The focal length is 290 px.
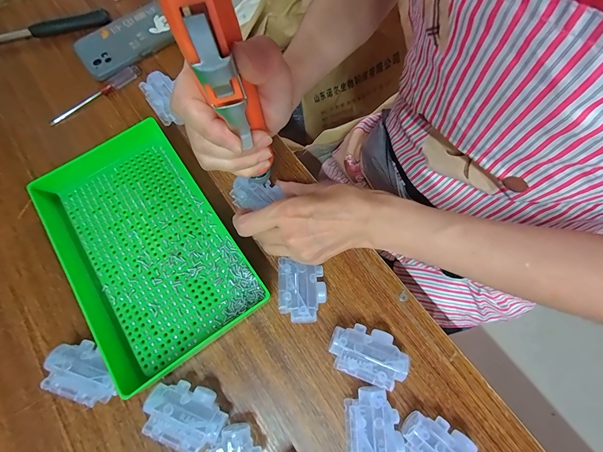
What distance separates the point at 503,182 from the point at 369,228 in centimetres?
11.5

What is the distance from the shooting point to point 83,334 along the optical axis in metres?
0.29

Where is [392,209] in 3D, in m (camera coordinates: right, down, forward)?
(0.076, -0.014, 0.248)

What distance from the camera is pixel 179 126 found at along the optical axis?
37.1 cm

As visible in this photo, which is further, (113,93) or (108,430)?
(113,93)

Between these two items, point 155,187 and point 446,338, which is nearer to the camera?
point 446,338

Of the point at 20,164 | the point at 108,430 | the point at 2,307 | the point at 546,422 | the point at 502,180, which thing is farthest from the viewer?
the point at 546,422

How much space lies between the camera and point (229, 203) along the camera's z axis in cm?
34.0

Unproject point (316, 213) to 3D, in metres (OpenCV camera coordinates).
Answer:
(0.013, -0.010, 0.253)

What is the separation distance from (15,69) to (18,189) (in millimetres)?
198

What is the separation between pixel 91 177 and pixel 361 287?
32.6 cm

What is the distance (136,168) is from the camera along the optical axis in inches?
13.48

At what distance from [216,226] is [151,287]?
0.09 meters

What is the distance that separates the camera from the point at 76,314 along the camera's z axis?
0.991ft

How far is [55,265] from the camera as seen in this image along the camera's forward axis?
1.063 ft

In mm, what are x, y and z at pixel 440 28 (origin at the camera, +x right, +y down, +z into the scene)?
(87, -125, 186)

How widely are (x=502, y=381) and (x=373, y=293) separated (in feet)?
4.26

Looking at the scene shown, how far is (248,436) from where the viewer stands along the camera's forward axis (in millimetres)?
250

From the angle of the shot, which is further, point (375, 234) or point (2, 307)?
point (2, 307)

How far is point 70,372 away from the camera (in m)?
0.26

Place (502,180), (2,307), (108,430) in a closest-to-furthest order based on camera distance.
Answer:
(502,180), (108,430), (2,307)

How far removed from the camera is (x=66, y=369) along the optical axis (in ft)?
0.86

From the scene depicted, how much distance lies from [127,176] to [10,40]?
29.3 centimetres
